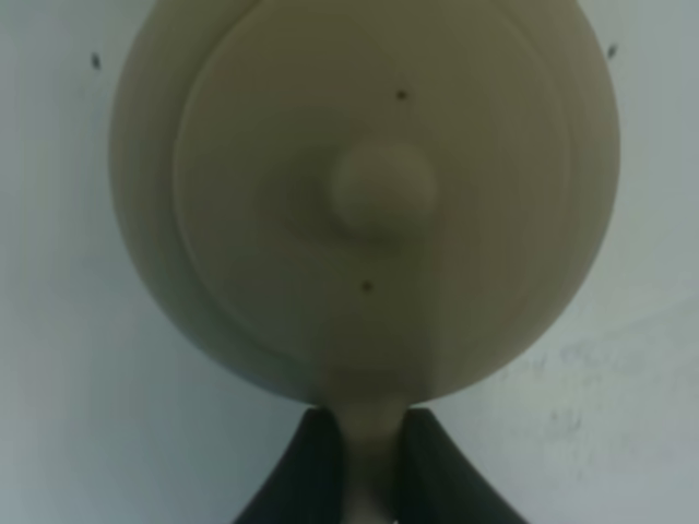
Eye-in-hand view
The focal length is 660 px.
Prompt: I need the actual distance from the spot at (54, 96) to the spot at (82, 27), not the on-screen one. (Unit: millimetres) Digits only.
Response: 22

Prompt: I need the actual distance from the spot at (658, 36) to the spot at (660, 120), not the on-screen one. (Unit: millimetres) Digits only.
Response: 25

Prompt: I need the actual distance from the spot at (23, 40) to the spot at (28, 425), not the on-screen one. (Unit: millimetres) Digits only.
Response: 132

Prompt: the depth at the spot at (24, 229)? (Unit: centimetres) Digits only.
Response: 21.3

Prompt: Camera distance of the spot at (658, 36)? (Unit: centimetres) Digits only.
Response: 20.3

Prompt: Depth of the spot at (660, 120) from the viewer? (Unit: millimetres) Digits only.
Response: 209

